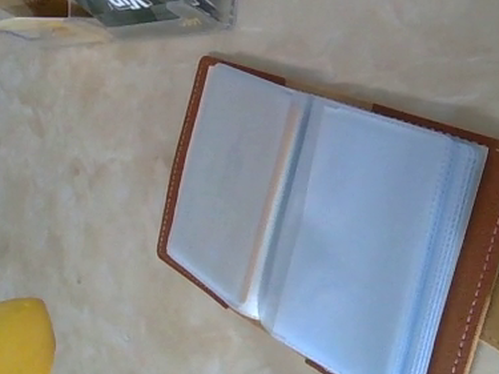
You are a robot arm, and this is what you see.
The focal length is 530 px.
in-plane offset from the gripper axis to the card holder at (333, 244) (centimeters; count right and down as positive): +0.9, +4.8
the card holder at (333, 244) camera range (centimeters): 19.0
